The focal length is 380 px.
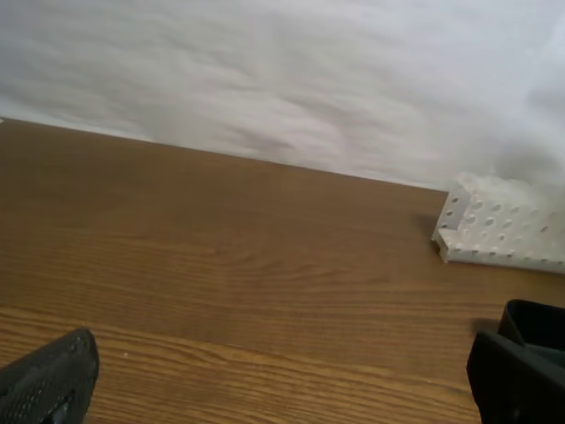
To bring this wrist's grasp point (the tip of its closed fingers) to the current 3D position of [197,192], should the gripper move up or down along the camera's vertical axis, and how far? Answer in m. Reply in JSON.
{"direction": "up", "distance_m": 0.062}

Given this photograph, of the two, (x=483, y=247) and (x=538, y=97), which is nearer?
(x=483, y=247)

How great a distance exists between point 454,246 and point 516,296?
81 mm

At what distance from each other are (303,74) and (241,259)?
12.17 inches

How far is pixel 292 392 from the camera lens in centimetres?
28.0

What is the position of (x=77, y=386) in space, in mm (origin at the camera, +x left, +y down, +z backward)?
(49, 42, -90)

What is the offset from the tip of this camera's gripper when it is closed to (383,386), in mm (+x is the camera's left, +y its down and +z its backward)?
(-78, 99, -198)

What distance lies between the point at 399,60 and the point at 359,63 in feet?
0.185

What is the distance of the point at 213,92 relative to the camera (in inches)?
23.25

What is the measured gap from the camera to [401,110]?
0.580m

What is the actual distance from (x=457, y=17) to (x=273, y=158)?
0.330m

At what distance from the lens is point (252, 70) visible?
1.864 ft

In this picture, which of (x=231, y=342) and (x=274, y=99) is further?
(x=274, y=99)

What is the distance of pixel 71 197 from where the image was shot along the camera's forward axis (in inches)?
18.27

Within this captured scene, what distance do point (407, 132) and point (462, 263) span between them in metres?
0.231

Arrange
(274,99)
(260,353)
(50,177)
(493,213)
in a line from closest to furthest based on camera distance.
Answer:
(260,353) → (493,213) → (50,177) → (274,99)

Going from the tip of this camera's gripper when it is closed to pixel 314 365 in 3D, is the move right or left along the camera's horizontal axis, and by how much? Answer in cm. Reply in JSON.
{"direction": "right", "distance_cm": 2.6}

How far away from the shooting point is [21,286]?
0.331 meters

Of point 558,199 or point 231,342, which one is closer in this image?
point 231,342

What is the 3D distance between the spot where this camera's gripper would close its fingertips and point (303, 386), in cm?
21.1

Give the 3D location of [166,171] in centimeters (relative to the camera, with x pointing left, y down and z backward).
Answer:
(17.0, -5.9, -55.9)

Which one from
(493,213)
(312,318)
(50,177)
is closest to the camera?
(312,318)

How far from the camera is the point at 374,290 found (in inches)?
15.55

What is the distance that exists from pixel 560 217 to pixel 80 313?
510 millimetres

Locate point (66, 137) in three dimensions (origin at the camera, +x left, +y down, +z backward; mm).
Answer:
(351, -121, -615)

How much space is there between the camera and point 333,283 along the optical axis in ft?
1.296

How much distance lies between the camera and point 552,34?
1.688 ft
